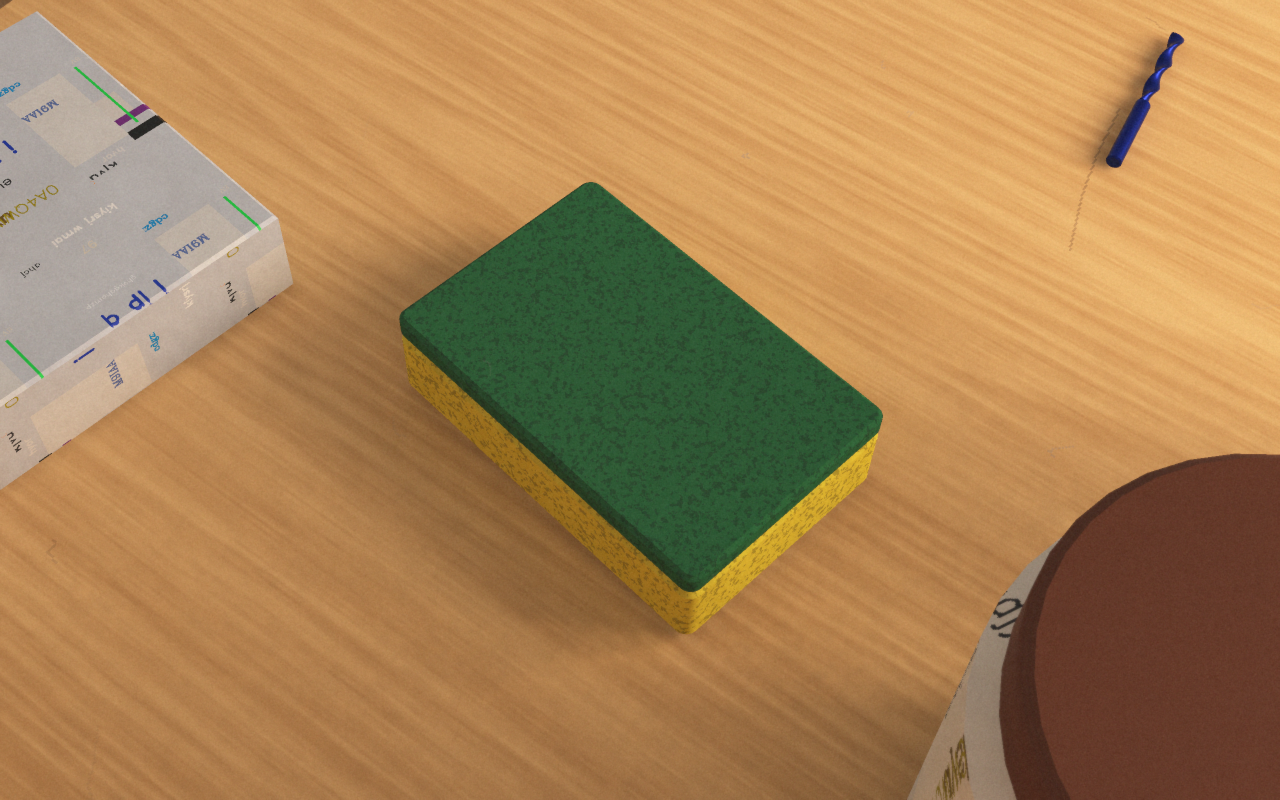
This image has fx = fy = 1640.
Operator: What is the range offset of the spot at (12, 73) behind the spot at (765, 703)?
Robot: 0.057 meters
Operator: What is the range offset of the spot at (837, 70) behind the spot at (935, 540)?
Robot: 0.079 meters
Operator: Give the depth of the sponge near (640, 402) relative to the camera.
Robot: 0.339 meters
Operator: Based on this photo, what's the distance between the sponge near (640, 402) and the spot at (935, 540)?
Robot: 0.071 meters
Operator: camera to the spot at (109, 152) distance pls
Robot: 0.375 meters
Operator: how about the spot at (534, 365), is it farther than 0.2 meters from the camera
Robot: Yes
Operator: Distance of the spot at (1065, 754) from the lens?
Robot: 0.213 meters
